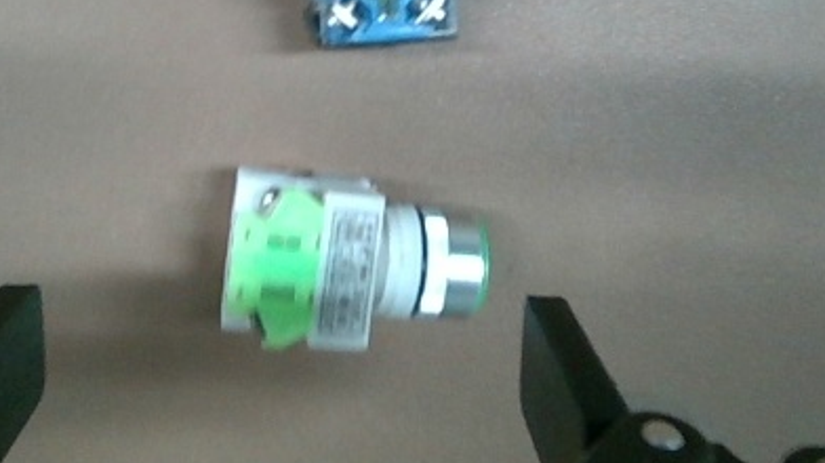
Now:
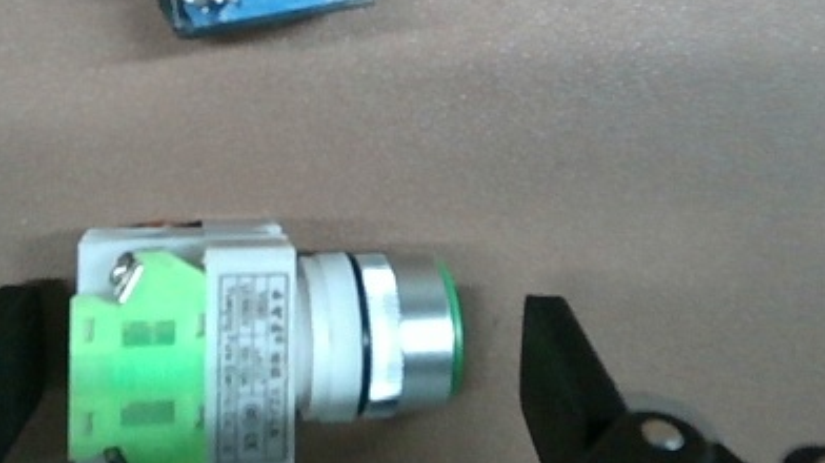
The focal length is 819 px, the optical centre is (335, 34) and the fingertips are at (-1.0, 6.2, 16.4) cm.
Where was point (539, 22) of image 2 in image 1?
[570, 56]
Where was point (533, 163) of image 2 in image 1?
[552, 157]
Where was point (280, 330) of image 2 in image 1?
[369, 251]
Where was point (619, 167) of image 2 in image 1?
[615, 168]
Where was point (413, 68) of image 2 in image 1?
[473, 80]
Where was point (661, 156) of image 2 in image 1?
[649, 164]
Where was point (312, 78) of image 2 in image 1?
[401, 80]
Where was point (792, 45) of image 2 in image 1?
[761, 93]
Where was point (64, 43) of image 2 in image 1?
[229, 35]
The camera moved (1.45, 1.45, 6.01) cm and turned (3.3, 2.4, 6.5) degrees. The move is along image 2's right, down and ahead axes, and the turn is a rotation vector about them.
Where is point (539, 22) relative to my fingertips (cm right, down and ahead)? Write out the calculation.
In image 1: (570, 56)
Lens distortion: small
With the camera's turn undone = (570, 56) rotated by (-3.3, -2.4, -6.5) degrees = (537, 78)
Parallax in y = 78 − 22 = 56 px
Pixels from centre = 78 − 34 = 44 px
Depth = (focal length × move down − pixels from centre × move ahead) / parallax = (819 × 1.45 − 44 × 6.01) / 56 = (1187.55 − 264.44) / 56 = 923.11 / 56 = 16.5 cm
Right of the camera = (x − centre x) × depth / focal length = (539 − 335) × 16.5 / 819 = 4.1 cm
Down from the camera = (y − centre y) × depth / focal length = (22 − 34) × 16.5 / 819 = -0.2 cm
Offset = (right, down, depth) − fingertips = (4.1, -0.2, 16.5) − (-1.0, 6.2, 16.4) = (5.1, -6.4, 0.1) cm
Is that point where the fingertips would close? no
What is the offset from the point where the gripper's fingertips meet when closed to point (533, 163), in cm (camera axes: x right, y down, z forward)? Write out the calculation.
In image 1: (552, 157)
Lens distortion: small
With the camera's turn undone = (552, 157) rotated by (-3.3, -2.4, -6.5) degrees = (533, 181)
Parallax in y = 181 − 163 = 18 px
Pixels from centre = 181 − 34 = 147 px
Depth = (focal length × move down − pixels from centre × move ahead) / parallax = (819 × 1.45 − 147 × 6.01) / 18 = (1187.55 − 883.47) / 18 = 304.08 / 18 = 16.9 cm
Right of the camera = (x − centre x) × depth / focal length = (533 − 335) × 16.9 / 819 = 4.1 cm
Down from the camera = (y − centre y) × depth / focal length = (163 − 34) × 16.9 / 819 = 2.7 cm
Offset = (right, down, depth) − fingertips = (4.1, 2.7, 16.9) − (-1.0, 6.2, 16.4) = (5.1, -3.5, 0.5) cm
Is that point where the fingertips would close? no
